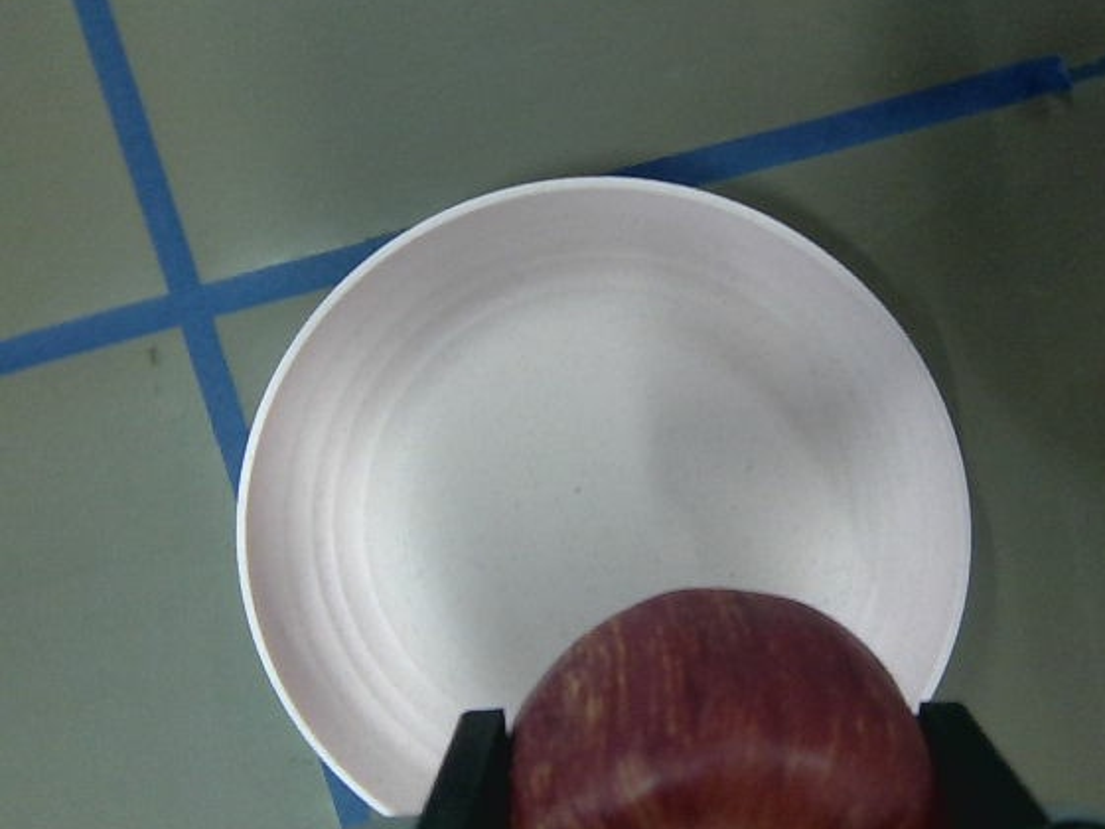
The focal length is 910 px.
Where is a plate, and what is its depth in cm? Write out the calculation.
Position in the image: (589, 397)
Edge pixels: (238, 547), (938, 395)
Apparent size = √((938 − 238)² + (547 − 395)²) = 716 px
Physical size ≈ 19.4 cm
Depth = focal length × physical size / apparent size = 910 × 19.4 / 716 = 24.7 cm
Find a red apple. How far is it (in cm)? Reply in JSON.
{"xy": [717, 743], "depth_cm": 11.9}
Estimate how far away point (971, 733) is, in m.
0.140
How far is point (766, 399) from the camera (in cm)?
26.5
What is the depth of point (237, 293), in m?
0.267
